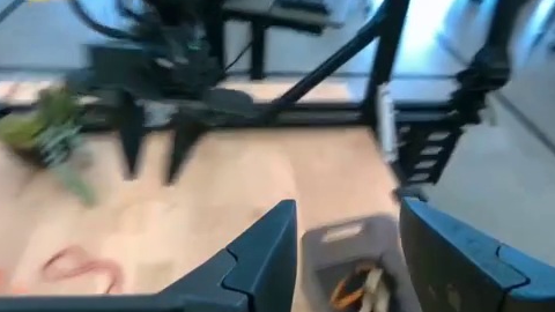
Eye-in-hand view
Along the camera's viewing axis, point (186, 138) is 14.2 inches out.
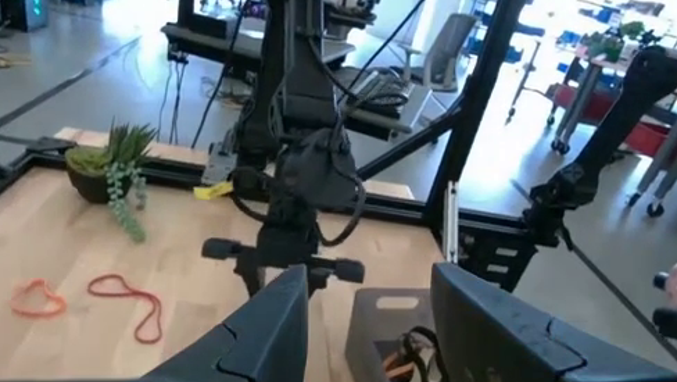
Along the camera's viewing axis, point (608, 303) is 93.0 inches out.
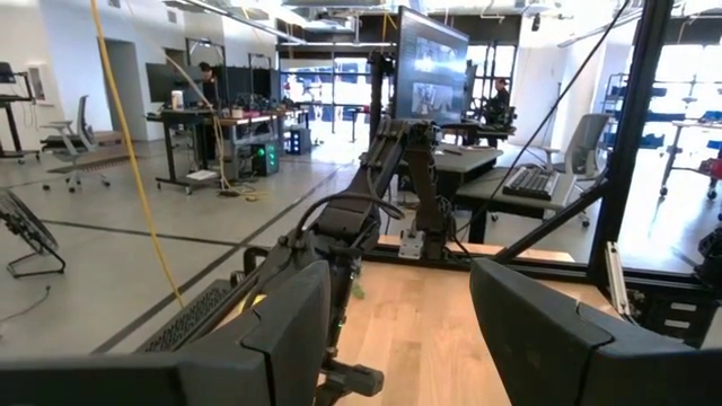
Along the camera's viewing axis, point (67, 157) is 158.5 inches out.
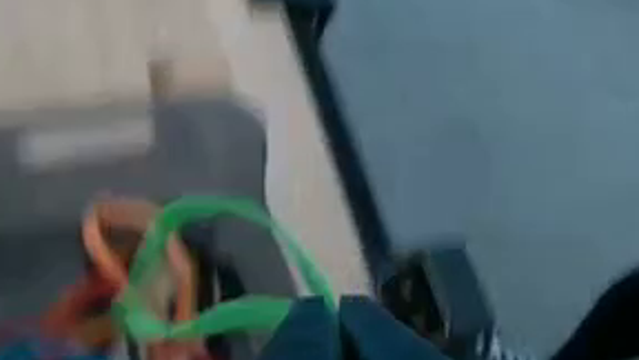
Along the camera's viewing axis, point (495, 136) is 64.2 inches out.
